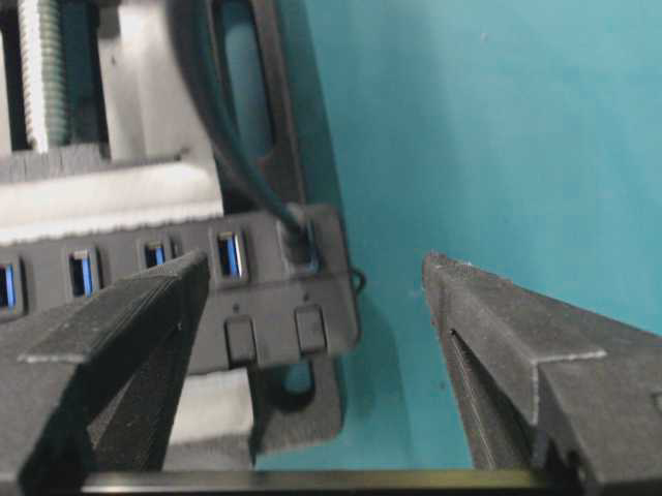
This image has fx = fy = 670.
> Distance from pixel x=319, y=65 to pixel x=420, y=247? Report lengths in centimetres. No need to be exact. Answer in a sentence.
Pixel x=319, y=65 lies at a distance from pixel x=420, y=247 of about 9 centimetres.
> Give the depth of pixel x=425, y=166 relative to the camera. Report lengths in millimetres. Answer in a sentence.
The z-distance from the camera to pixel x=425, y=166 is 272 millimetres.
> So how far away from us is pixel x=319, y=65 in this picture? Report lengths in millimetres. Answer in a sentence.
Pixel x=319, y=65 is at a depth of 274 millimetres.
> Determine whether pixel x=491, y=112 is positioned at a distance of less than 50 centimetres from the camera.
Yes
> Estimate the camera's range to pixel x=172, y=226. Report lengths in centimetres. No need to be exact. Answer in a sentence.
The depth of pixel x=172, y=226 is 20 centimetres.
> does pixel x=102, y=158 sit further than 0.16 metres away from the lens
Yes
